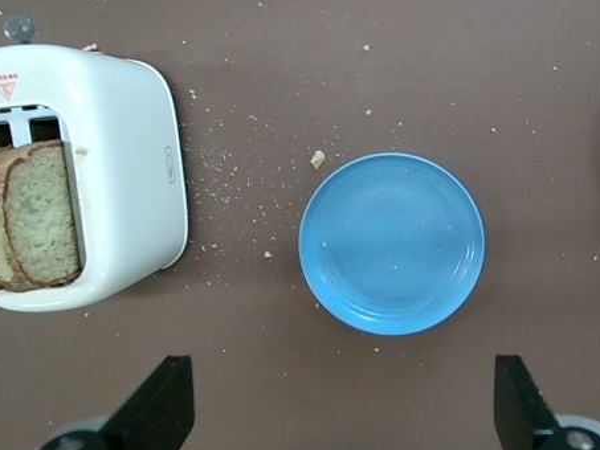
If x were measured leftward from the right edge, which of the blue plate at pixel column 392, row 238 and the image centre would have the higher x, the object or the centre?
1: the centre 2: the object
1
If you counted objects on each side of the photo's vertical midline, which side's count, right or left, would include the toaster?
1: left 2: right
1
